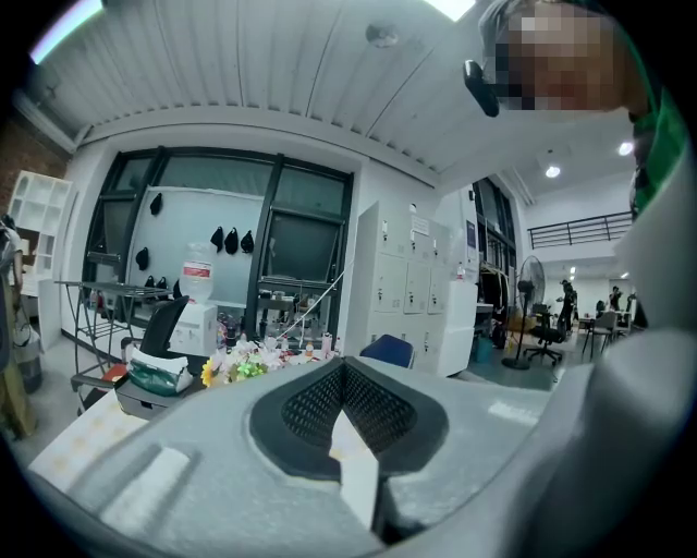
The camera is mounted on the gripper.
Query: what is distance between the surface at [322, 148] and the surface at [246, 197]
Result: 102.2 cm
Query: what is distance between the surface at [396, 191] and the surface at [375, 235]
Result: 103.0 cm
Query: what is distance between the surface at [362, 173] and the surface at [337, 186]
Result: 46.0 cm
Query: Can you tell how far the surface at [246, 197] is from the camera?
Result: 160.6 cm
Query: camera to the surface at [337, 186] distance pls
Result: 205.9 cm
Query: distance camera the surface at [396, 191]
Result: 186.9 cm
